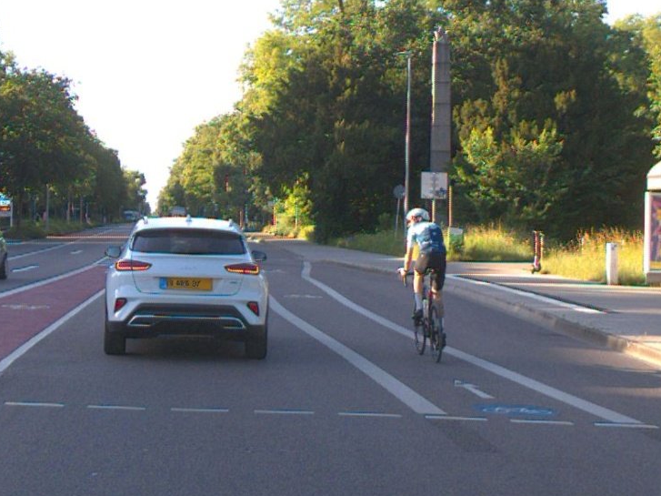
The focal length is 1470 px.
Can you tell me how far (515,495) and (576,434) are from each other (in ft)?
9.30

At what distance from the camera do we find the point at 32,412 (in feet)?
37.1

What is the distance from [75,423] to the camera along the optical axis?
1086 centimetres

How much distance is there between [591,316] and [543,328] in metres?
1.27

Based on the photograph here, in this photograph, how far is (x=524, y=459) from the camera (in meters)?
9.96

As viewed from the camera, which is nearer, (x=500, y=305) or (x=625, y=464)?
(x=625, y=464)

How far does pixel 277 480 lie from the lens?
8.76m

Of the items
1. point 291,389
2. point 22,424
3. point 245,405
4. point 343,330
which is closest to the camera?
point 22,424

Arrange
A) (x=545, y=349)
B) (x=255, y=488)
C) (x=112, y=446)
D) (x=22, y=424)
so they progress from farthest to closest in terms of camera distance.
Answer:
(x=545, y=349) → (x=22, y=424) → (x=112, y=446) → (x=255, y=488)

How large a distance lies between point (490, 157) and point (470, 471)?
71.9 meters

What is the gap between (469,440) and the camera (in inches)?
412

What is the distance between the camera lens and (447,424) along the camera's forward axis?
11.4 metres

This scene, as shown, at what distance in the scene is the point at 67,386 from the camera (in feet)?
42.9

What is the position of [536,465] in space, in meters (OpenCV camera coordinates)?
(1.30, 1.32, 9.50)

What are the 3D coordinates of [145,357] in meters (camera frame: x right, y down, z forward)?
(-2.02, 1.13, 15.91)

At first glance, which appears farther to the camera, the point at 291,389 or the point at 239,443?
the point at 291,389

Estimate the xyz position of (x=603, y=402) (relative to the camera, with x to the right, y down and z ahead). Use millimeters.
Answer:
(2414, 1304, 13317)

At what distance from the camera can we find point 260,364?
15.4 meters

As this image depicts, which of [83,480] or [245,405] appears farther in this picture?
[245,405]

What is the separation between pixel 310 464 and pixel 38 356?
23.0 ft

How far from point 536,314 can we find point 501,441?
15307 millimetres

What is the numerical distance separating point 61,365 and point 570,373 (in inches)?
213

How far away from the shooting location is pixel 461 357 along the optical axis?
1746 cm
